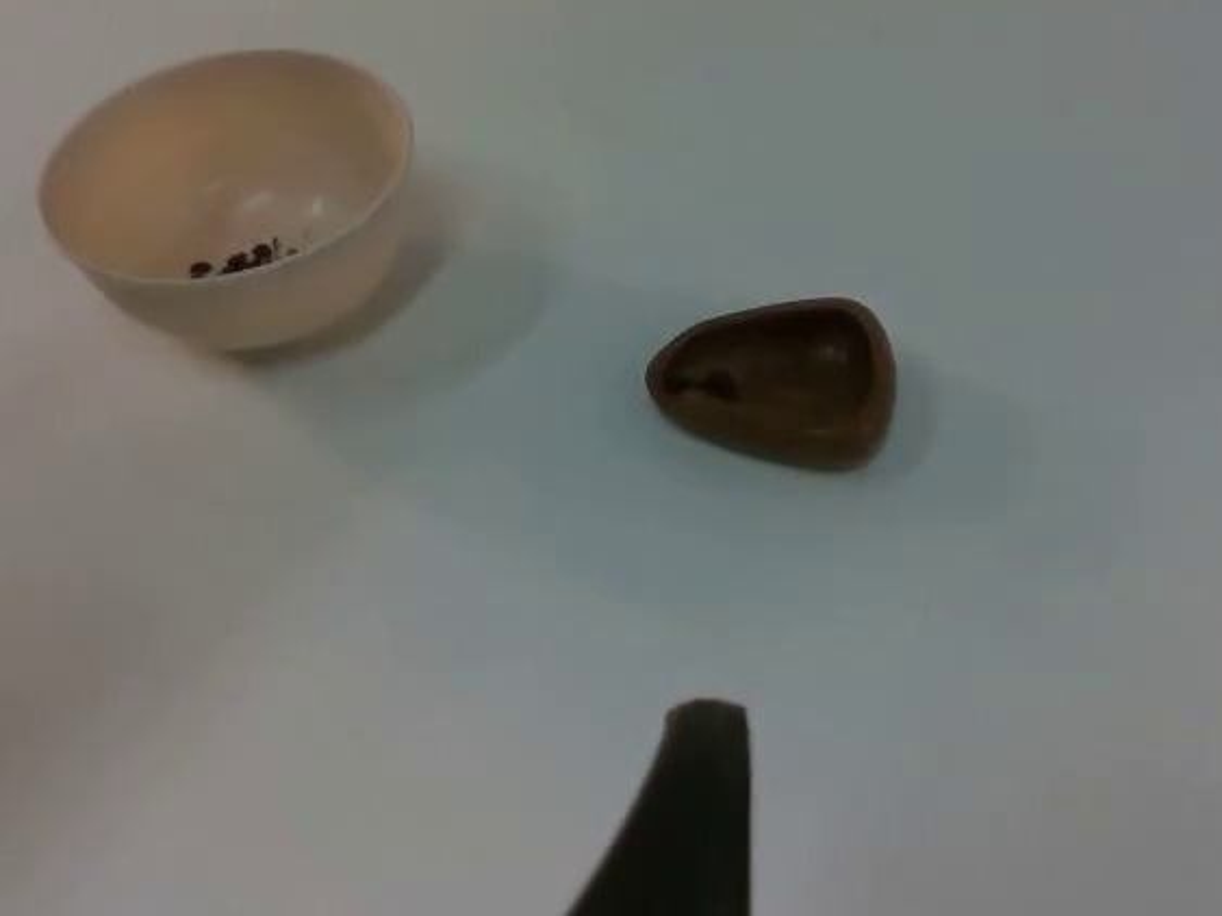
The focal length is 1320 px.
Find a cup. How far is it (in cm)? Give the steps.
Pixel: (775, 380)
Endpoints: (645, 385), (895, 385)
Size in the image = 895 − 645 = 250 px
True size ≈ 9.5 cm
Depth = focal length × true size ÷ size in the image = 1320 × 9.5 ÷ 250 = 50.2 cm
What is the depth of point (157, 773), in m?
0.428
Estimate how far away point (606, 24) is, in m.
0.705
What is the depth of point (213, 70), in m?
0.573
